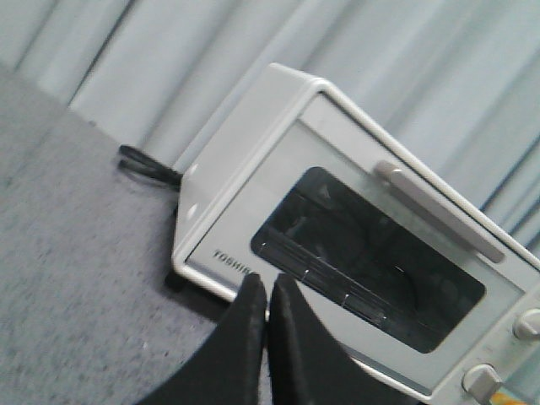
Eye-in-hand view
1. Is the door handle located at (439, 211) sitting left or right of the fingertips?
right
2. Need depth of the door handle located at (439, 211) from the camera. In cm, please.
35.5 centimeters
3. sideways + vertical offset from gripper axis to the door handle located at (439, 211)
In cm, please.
right 14.7 centimeters / down 7.3 centimeters
